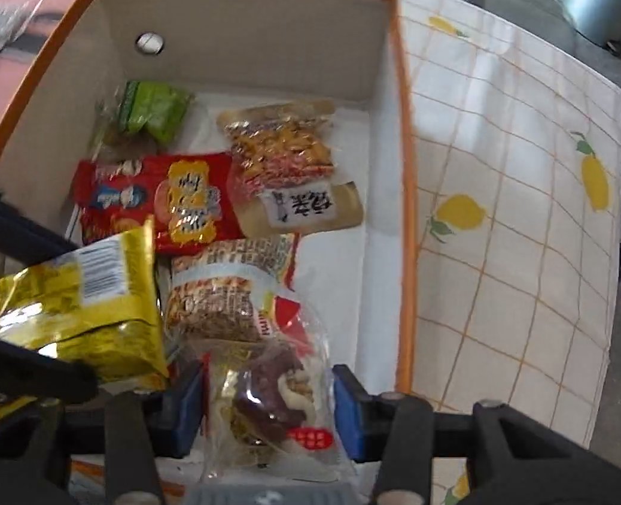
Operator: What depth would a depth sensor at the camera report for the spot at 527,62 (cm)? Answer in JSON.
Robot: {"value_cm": 41.7}
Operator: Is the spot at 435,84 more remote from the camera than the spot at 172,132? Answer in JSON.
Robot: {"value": true}
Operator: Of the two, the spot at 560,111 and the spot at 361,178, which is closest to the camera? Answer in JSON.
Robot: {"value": "spot at 361,178"}
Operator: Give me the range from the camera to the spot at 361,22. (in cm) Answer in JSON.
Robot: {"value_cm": 28.4}
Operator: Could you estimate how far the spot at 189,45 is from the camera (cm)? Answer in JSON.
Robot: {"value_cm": 31.1}
